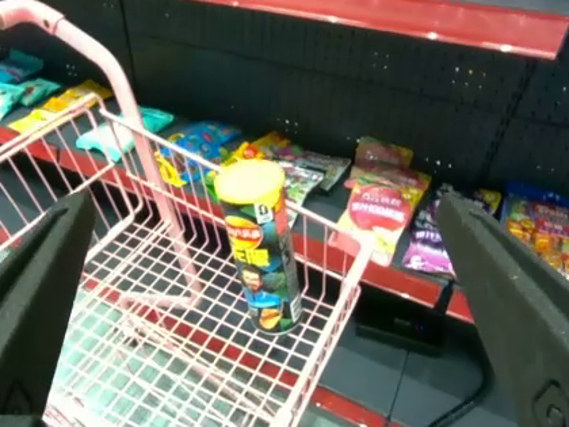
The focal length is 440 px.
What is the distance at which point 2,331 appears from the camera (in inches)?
2.86

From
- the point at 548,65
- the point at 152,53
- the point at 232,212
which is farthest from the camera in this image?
the point at 152,53

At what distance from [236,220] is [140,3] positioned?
765 millimetres

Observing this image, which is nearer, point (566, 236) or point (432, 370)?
point (566, 236)

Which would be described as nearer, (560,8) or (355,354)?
(560,8)

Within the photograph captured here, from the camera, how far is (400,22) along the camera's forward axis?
52.4 cm

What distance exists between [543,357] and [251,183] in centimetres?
35.5

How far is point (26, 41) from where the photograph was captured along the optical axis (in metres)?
1.192

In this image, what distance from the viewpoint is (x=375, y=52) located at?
84.4 centimetres

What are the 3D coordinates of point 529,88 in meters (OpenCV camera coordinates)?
(0.406, -0.208, 0.790)

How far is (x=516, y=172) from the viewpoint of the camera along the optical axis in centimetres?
88.3

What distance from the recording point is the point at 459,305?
0.721 meters

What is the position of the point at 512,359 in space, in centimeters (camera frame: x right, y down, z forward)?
(4.6, 3.0, 9.4)

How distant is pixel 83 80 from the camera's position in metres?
1.180

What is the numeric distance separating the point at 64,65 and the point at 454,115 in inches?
40.10

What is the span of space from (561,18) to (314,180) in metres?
0.465

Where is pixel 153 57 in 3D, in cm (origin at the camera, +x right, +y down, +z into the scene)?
(-31.6, -37.5, 104.0)

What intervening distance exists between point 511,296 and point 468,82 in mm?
813

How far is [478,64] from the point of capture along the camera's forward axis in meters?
0.796

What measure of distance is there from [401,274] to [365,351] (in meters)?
0.401

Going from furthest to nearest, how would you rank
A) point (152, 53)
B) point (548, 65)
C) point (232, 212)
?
point (152, 53) > point (548, 65) > point (232, 212)

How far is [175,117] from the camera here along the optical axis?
109.4 cm

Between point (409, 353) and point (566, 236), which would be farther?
point (409, 353)
